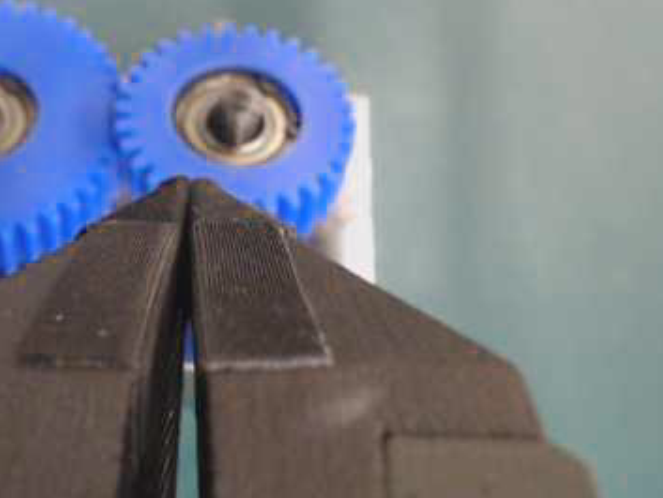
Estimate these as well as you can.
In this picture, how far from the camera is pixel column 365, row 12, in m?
0.407
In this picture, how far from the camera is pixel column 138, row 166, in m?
0.275
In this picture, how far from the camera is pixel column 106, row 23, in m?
0.387
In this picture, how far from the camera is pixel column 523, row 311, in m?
0.353
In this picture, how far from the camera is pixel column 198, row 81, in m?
0.293
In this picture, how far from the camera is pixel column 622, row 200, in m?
0.379
